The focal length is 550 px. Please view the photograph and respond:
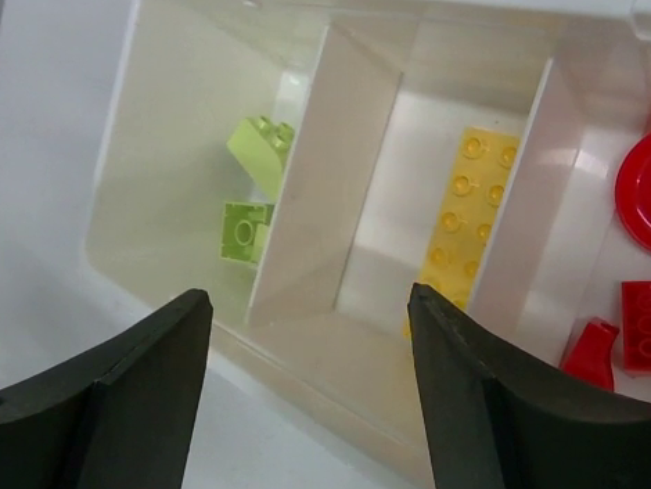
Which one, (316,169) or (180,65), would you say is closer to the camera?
(316,169)

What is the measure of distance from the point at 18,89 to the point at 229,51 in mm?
322

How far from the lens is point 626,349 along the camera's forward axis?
7.50 inches

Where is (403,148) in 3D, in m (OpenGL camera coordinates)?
(0.037, 0.045, -0.257)

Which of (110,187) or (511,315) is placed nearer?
(511,315)

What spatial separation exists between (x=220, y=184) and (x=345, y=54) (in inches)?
4.34

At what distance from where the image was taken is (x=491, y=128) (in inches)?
9.13

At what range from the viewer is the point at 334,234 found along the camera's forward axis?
0.25 metres

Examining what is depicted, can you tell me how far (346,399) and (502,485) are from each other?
0.400 feet

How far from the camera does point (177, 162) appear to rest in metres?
0.27

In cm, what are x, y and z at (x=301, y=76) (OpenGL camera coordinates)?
(-1.3, 9.1, -29.5)

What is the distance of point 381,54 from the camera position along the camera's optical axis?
0.748ft

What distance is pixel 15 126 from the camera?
492 millimetres

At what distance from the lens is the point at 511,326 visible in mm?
217

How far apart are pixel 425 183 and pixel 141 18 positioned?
5.74 inches

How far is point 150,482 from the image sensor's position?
100 millimetres

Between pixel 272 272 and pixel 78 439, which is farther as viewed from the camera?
pixel 272 272

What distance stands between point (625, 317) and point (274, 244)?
13.3 cm

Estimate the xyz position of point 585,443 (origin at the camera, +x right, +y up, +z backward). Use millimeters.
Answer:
(22, -17, -47)

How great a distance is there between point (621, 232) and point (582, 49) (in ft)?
0.27

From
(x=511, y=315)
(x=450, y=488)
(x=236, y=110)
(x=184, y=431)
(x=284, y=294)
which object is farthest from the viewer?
(x=236, y=110)

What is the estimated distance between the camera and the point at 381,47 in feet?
0.72

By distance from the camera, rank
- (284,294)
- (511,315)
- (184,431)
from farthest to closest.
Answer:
(284,294) → (511,315) → (184,431)
